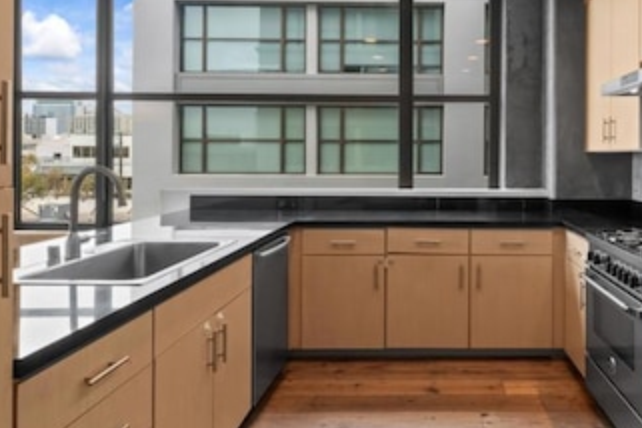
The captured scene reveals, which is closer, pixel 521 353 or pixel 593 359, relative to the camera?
pixel 593 359

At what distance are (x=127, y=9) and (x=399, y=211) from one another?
8.54 ft

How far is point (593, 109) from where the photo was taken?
3435 millimetres

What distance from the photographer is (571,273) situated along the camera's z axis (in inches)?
127

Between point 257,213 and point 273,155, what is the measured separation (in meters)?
0.87

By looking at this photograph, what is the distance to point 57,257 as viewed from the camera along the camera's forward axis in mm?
2468

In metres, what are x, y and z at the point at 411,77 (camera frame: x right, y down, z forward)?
(0.68, -1.03, 4.21)

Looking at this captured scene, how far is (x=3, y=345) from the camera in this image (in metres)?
1.22

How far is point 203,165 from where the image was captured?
511 cm

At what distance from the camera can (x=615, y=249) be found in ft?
7.89

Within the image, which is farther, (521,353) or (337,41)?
(337,41)

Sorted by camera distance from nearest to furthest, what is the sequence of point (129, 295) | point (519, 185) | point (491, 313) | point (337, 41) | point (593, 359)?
point (129, 295)
point (593, 359)
point (491, 313)
point (519, 185)
point (337, 41)

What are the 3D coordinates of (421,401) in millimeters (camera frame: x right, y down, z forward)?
(540, 965, 3082)

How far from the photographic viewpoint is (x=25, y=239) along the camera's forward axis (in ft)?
15.2

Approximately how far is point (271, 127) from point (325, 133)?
0.44 m

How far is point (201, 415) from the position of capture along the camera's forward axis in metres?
2.30

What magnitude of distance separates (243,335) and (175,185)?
243 cm

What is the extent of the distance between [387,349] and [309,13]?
3279 mm

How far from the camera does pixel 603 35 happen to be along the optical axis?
317 centimetres

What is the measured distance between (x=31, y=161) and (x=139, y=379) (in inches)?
137

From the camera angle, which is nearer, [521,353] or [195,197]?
[521,353]

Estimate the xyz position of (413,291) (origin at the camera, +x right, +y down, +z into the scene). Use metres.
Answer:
(0.59, 0.47, 3.59)

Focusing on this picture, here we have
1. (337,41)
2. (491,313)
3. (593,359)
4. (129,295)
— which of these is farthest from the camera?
(337,41)
